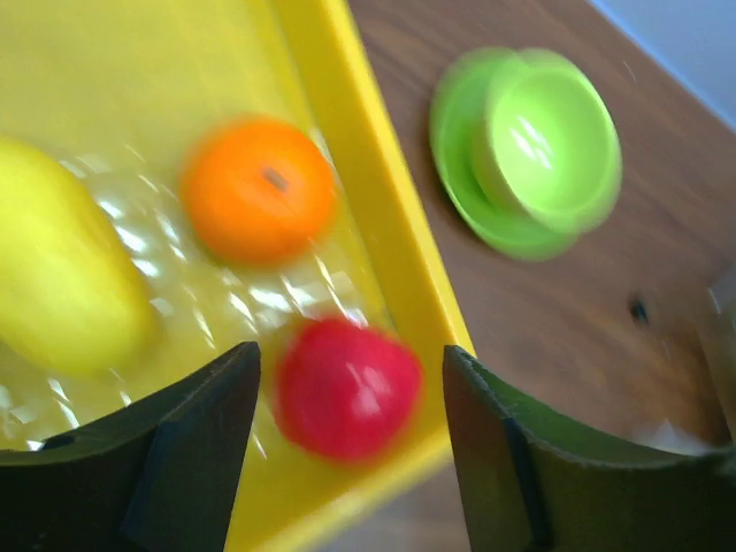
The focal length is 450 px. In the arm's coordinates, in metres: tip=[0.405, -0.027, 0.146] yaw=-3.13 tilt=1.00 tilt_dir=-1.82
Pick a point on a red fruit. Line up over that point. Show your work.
Red fruit: pixel (345, 389)
Where the gripper would land: (290, 344)
Gap right in the picture ~ 0.019 m
Gap up in the picture ~ -0.020 m
Picture right, in the arm's axes = (cos(yaw), sin(yaw)) = (cos(-3.13), sin(-3.13)) = (-1.000, -0.012)
Picture up, in the arm's axes = (-sin(yaw), cos(yaw)) = (0.012, -1.000)
Move = gap right * picture right + gap up * picture up = 0.019 * (-1.000, -0.012) + (-0.020) * (0.012, -1.000) = (-0.019, 0.020) m
Goal = tip + move = (0.405, -0.027) + (-0.019, 0.020) = (0.386, -0.007) m
Distance to move = sqrt((-0.019)**2 + 0.020**2) = 0.028 m
Already lined up (within 0.02 m)? 0.028 >= 0.02, so no
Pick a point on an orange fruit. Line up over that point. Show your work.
Orange fruit: pixel (259, 190)
Where the gripper would land: (290, 344)
Gap right in the picture ~ -0.022 m
Gap up in the picture ~ 0.072 m
Picture right, in the arm's axes = (cos(yaw), sin(yaw)) = (cos(-3.13), sin(-3.13)) = (-1.000, -0.012)
Picture up, in the arm's axes = (-sin(yaw), cos(yaw)) = (0.012, -1.000)
Move = gap right * picture right + gap up * picture up = -0.022 * (-1.000, -0.012) + 0.072 * (0.012, -1.000) = (0.023, -0.072) m
Goal = tip + move = (0.405, -0.027) + (0.023, -0.072) = (0.428, -0.099) m
Distance to move = sqrt(0.023**2 + (-0.072)**2) = 0.076 m
Already lined up (within 0.02 m)? 0.076 >= 0.02, so no
